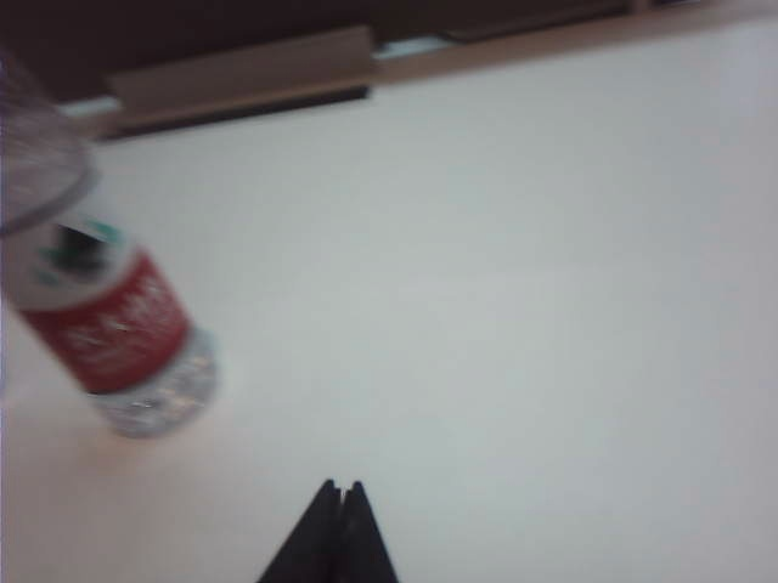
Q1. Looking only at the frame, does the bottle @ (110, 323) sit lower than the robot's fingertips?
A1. Nope.

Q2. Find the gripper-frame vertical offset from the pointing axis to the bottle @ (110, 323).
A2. The gripper should go 60mm down.

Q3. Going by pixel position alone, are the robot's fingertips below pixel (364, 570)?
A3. Nope.

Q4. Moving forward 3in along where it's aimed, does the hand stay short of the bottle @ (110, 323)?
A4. yep

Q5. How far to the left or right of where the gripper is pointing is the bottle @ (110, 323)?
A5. Maybe 121mm to the left.

